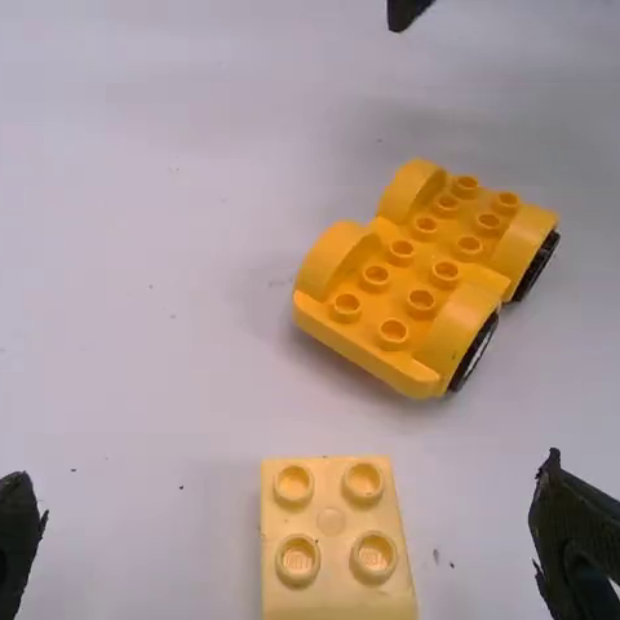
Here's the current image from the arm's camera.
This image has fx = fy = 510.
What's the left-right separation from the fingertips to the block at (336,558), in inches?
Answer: right 0.4 in
